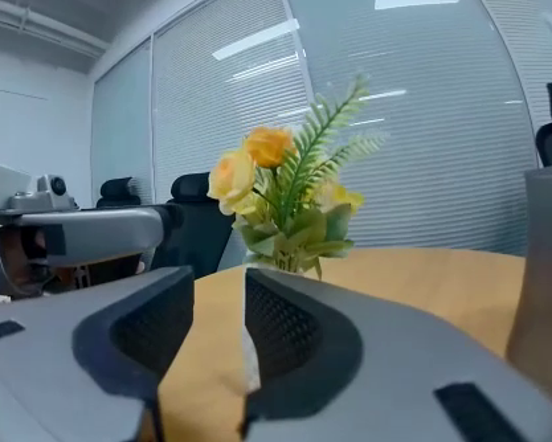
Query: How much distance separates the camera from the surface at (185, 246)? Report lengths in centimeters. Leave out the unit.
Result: 86.9
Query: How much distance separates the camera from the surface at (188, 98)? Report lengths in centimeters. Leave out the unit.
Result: 98.3
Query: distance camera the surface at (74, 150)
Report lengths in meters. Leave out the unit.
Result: 1.296
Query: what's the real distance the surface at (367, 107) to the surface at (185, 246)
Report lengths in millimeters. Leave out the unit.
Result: 1008
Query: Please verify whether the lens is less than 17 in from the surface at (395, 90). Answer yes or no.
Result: No.
